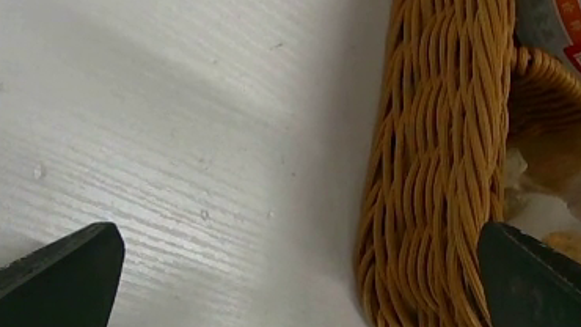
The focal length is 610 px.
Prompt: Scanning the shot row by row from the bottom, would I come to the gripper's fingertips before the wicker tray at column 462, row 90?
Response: Yep.

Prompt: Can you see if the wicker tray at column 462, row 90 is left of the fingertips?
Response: Nope.

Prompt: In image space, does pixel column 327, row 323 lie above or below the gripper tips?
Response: Below.

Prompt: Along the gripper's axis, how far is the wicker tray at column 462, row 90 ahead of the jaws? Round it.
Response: ~6 cm.

